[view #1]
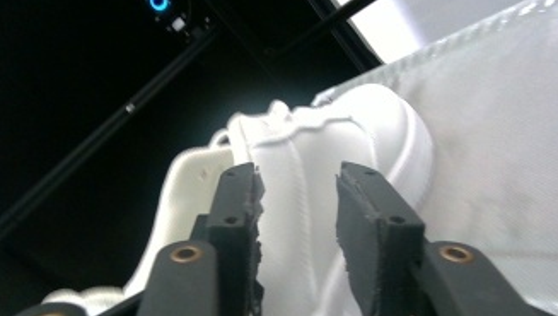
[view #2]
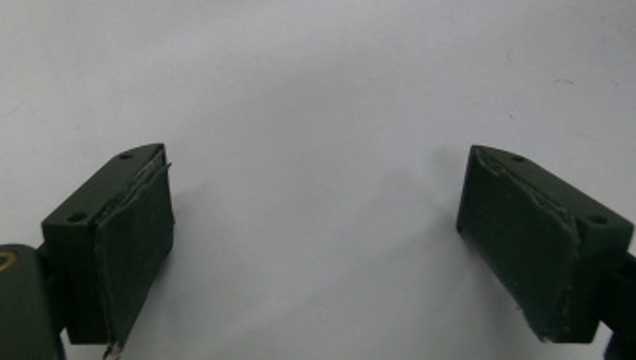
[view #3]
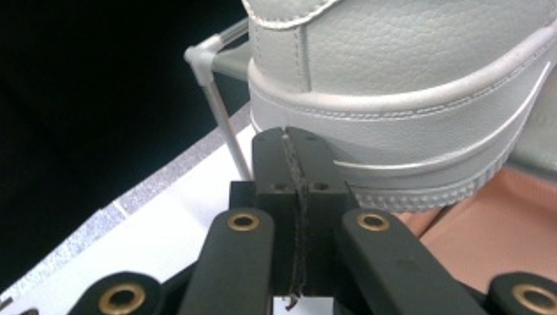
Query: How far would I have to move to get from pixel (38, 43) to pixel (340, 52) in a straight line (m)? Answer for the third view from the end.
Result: about 1.00 meters
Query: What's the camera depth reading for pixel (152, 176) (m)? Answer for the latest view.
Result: about 1.34 meters
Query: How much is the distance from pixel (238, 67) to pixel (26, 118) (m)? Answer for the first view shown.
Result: about 0.70 meters
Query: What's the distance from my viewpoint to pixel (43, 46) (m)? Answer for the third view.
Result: about 0.94 meters
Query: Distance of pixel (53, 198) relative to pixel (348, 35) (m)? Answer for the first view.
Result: about 1.13 meters
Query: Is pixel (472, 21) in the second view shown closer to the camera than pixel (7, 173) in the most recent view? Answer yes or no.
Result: yes
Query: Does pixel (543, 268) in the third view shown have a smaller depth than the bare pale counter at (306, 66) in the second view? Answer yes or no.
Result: no
